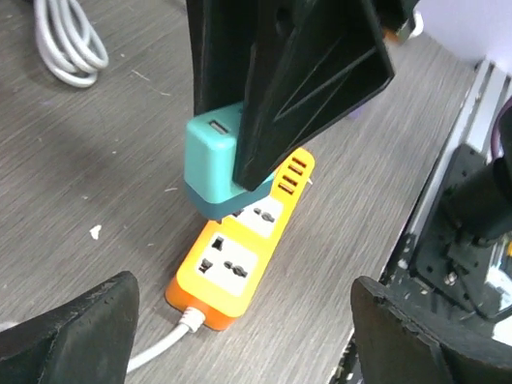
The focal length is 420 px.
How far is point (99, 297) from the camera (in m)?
0.117
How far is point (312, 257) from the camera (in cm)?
33.5
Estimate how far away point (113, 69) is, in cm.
34.9
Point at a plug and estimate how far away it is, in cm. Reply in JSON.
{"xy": [218, 196], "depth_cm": 19.1}
